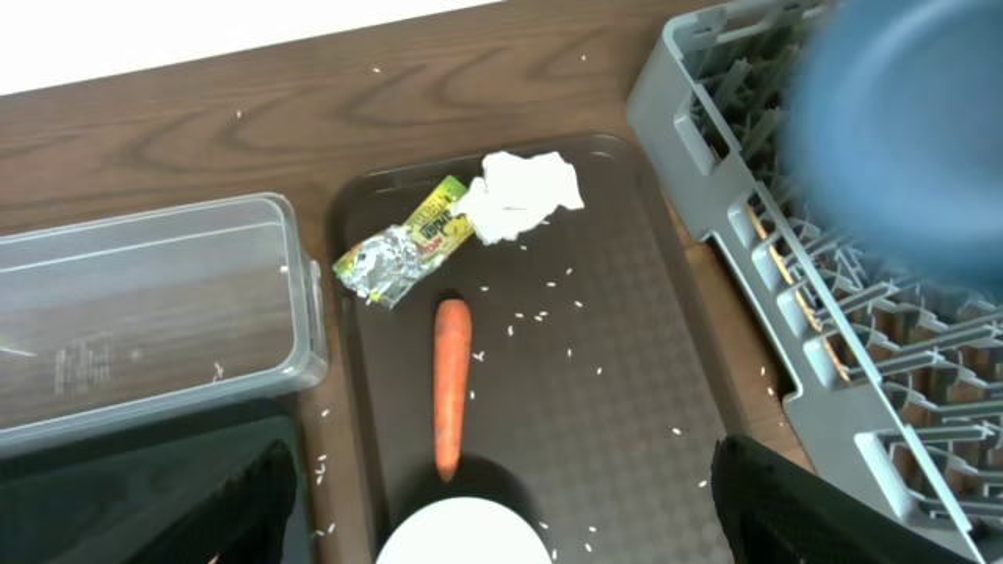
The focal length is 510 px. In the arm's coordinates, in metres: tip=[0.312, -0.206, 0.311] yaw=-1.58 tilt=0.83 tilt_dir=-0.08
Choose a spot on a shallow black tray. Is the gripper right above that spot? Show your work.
Shallow black tray: at (575, 453)
Spot straight below the gripper: (468, 474)
Offset right in the image ≈ 0.084 m
Offset up in the image ≈ 0.016 m
Image right, in the arm's axes = (cos(yaw), sin(yaw)) = (cos(-1.58), sin(-1.58)) = (-0.009, -1.000)
Image up, in the arm's axes = (-sin(yaw), cos(yaw)) = (1.000, -0.009)
Move = offset right · image right + offset up · image up = 0.084 · (-0.009, -1.000) + 0.016 · (1.000, -0.009) = (0.015, -0.084) m
New position = tip + move = (0.312, -0.206) + (0.015, -0.084) = (0.327, -0.290) m
Distance to move = √(0.015² + (-0.084)²) = 0.085 m
Lined up (within 0.02 m)? 0.085 ≥ 0.02, so no
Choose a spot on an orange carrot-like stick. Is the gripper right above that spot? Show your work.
Orange carrot-like stick: at (455, 328)
Spot straight below the gripper: (468, 474)
Offset right in the image ≈ -0.014 m
Offset up in the image ≈ 0.107 m
Image right, in the arm's axes = (cos(yaw), sin(yaw)) = (cos(-1.58), sin(-1.58)) = (-0.009, -1.000)
Image up, in the arm's axes = (-sin(yaw), cos(yaw)) = (1.000, -0.009)
Move = offset right · image right + offset up · image up = -0.014 · (-0.009, -1.000) + 0.107 · (1.000, -0.009) = (0.107, 0.013) m
New position = tip + move = (0.312, -0.206) + (0.107, 0.013) = (0.419, -0.193) m
Distance to move = √(0.107² + 0.013²) = 0.108 m
Lined up (within 0.02 m)? 0.108 ≥ 0.02, so no
